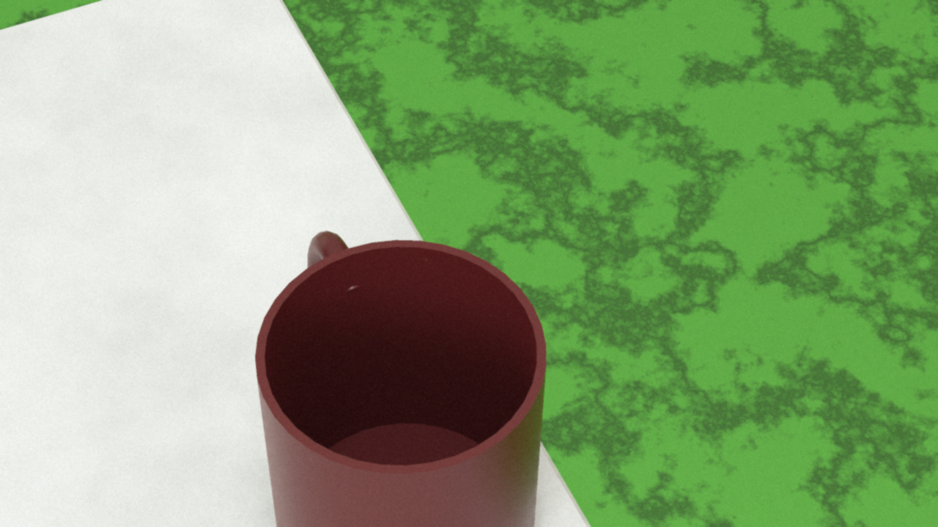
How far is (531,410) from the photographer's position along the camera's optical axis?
1.854ft

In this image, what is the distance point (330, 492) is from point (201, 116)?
0.886 ft

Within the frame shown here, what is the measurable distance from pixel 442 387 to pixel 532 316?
0.283 feet

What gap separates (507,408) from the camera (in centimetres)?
64.3

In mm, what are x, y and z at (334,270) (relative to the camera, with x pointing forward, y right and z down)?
(603, -44, 2)

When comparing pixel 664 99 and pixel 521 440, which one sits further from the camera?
pixel 664 99

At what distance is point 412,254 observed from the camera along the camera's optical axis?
607 millimetres

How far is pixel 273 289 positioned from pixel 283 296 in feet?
0.458

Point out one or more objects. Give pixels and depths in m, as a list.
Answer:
- mug (401, 390): 0.667 m

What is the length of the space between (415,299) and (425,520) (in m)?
0.088

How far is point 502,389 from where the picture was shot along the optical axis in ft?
2.093

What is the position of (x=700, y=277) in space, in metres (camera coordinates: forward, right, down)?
(1.654, 0.209, 0.012)

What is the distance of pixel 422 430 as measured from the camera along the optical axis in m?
0.681

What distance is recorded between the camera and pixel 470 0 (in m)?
1.884

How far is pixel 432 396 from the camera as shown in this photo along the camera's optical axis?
0.668 meters

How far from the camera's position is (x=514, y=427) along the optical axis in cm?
55.9

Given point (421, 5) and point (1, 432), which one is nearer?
point (1, 432)
